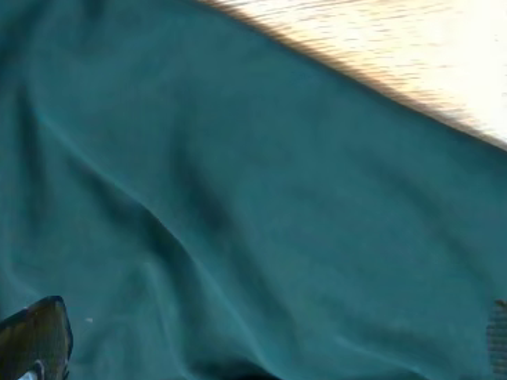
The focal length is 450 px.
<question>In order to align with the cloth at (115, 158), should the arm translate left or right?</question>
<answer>left</answer>
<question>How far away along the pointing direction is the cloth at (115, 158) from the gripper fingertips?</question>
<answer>~14 cm</answer>
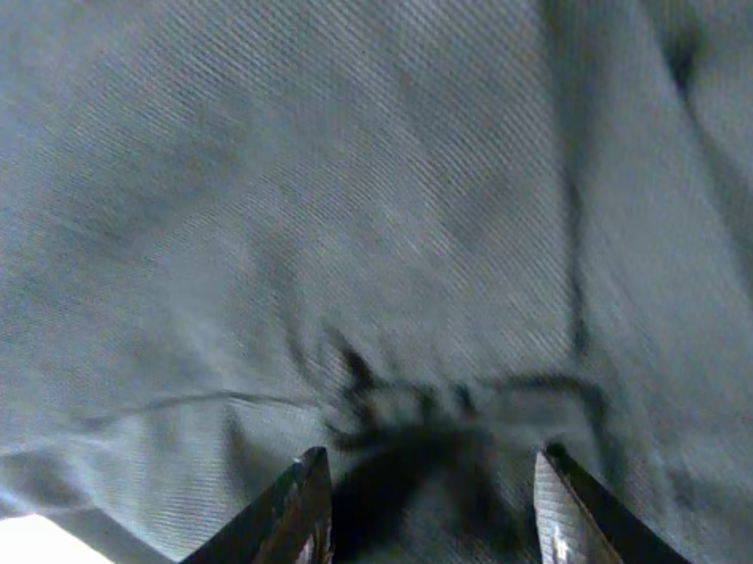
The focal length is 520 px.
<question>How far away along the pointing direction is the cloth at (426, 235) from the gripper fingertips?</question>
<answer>~2 cm</answer>
